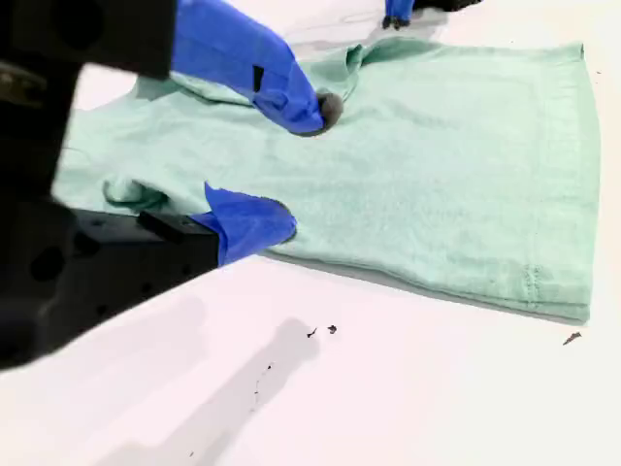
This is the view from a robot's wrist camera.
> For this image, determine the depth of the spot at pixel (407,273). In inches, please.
9.3 in.
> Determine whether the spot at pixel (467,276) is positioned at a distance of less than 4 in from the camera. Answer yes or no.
No.
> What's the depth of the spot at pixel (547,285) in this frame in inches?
8.4 in.
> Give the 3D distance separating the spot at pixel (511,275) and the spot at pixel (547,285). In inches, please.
0.7 in.
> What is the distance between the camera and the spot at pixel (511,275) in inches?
8.7 in.
